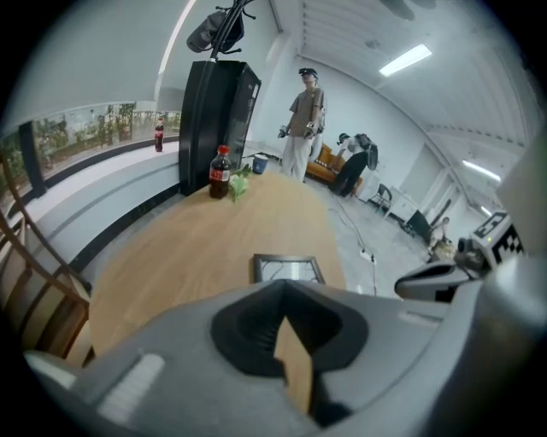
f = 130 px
Question: Any idea how far point (343,131) is from the cola bottle located at (221,173) (meters)? Use a full sentence.
Answer: Going straight from point (343,131) to the cola bottle located at (221,173) covers 3.20m.

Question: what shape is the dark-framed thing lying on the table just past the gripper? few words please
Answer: flat and rectangular

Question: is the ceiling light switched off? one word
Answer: No

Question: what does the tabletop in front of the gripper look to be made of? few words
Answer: light wood or wood laminate

